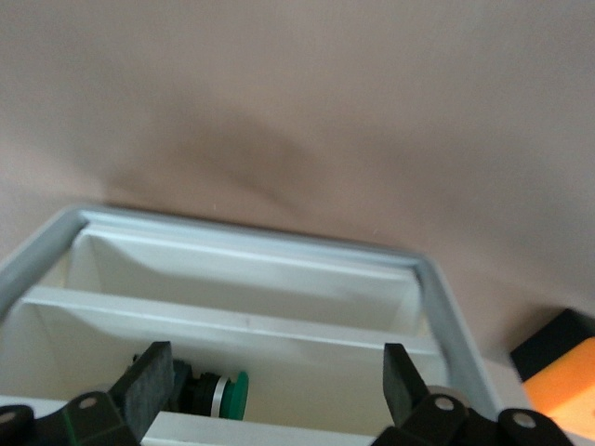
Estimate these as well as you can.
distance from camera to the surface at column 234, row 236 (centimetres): 27.0
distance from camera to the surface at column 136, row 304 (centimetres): 21.3
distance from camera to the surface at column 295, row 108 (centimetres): 23.1
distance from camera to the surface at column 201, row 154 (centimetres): 25.3
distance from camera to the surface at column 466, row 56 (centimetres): 20.8
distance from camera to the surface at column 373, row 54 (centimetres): 21.0
